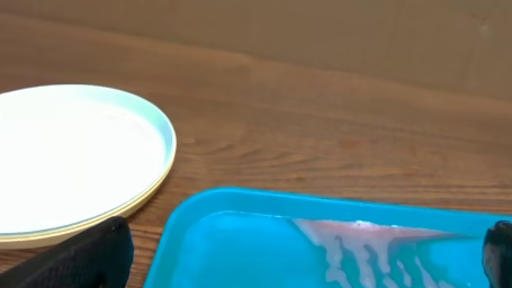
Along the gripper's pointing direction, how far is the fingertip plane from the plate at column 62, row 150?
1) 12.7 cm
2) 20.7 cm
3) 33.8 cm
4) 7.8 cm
2)
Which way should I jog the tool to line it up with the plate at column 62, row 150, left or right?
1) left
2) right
1)
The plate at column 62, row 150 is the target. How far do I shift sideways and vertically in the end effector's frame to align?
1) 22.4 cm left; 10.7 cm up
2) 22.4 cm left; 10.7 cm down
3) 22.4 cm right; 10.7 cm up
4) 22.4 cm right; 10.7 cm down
2)
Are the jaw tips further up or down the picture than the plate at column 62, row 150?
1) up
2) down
2)
